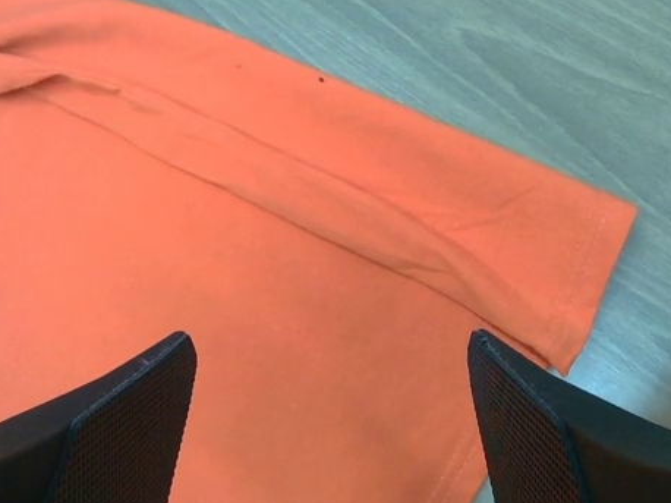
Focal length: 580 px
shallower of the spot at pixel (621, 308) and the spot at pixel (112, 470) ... the spot at pixel (112, 470)
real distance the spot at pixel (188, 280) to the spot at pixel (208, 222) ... 1.3 inches
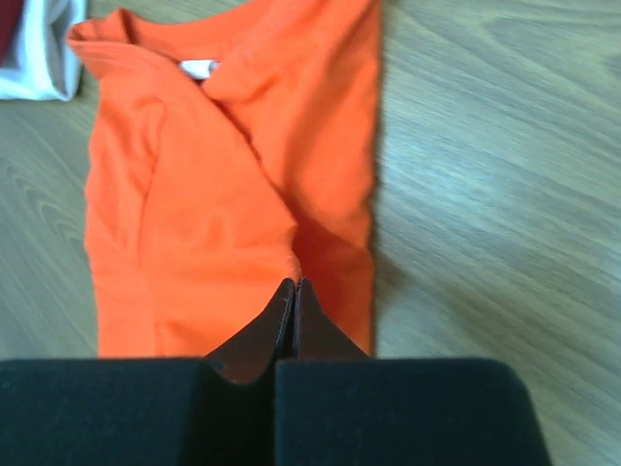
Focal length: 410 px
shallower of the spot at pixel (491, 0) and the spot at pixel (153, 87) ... the spot at pixel (491, 0)
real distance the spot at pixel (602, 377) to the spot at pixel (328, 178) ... 5.2 inches
